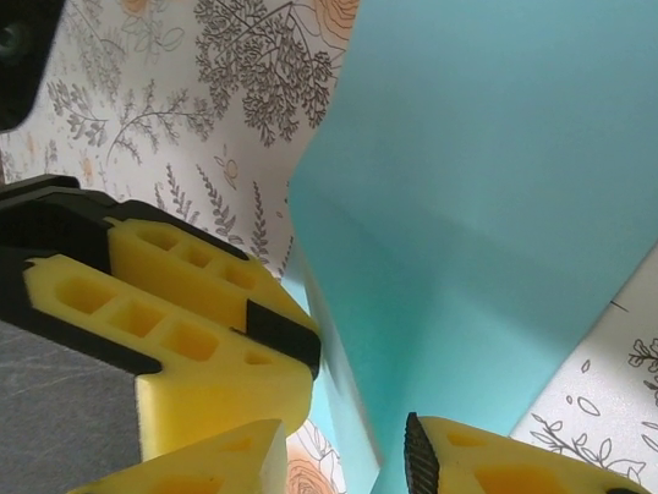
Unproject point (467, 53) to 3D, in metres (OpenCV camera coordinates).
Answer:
(0.033, -0.046, 0.113)

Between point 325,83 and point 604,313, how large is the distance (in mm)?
101

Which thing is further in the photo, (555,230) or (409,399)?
(409,399)

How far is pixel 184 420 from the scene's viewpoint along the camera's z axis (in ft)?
0.293

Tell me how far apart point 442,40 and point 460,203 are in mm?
40

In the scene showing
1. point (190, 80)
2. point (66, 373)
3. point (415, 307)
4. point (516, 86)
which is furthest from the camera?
point (190, 80)

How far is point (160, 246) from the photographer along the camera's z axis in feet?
0.439

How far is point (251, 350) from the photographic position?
10.5 centimetres

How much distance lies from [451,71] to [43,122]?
14.42 inches

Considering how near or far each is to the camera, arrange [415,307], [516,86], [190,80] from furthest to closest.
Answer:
[190,80], [415,307], [516,86]

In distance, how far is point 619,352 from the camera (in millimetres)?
99

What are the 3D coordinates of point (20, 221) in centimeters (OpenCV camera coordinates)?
(-7.7, -0.6, 12.0)

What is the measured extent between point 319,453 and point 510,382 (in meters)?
0.095

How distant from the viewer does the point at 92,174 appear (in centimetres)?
31.6

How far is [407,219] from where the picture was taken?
0.441ft

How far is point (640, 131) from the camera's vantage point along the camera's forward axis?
0.294 feet

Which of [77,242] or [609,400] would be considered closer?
[609,400]

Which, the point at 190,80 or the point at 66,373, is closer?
the point at 66,373

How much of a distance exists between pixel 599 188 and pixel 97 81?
0.918 feet

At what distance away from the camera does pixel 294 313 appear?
126mm

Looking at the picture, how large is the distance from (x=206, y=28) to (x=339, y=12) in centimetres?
7.6

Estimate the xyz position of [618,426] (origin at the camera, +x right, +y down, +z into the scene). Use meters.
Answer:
(0.064, 0.039, 0.101)

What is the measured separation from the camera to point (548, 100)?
0.332 ft
